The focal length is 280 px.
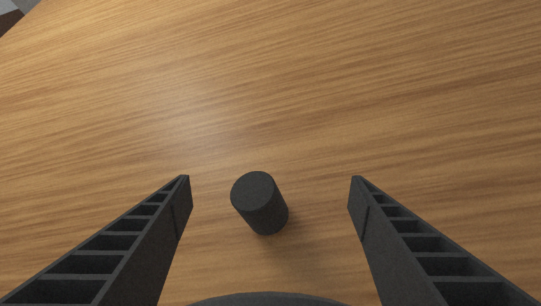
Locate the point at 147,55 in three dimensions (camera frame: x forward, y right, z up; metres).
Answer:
(0.358, -0.156, 0.125)

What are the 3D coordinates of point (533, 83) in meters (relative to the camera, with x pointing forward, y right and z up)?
(0.178, 0.166, 0.044)

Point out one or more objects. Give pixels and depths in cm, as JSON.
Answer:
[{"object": "cylinder", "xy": [259, 203], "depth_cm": 14.3}]

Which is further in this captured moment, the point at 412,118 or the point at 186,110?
the point at 186,110

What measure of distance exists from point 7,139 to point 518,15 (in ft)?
1.69

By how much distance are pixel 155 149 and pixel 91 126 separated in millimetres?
104

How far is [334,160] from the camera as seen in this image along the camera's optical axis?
0.18 m

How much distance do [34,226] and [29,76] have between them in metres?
0.33

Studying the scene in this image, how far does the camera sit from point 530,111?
0.17 m

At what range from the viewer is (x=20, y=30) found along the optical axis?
0.61 meters

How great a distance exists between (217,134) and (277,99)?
5.9 cm

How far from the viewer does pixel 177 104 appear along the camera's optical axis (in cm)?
27.3

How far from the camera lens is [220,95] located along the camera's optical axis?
263mm

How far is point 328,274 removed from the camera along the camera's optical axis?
0.14m

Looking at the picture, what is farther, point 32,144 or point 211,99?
point 32,144

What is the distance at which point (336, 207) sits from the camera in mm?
164

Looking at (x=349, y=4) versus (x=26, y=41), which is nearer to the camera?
(x=349, y=4)

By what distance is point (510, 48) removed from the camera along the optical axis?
200 mm
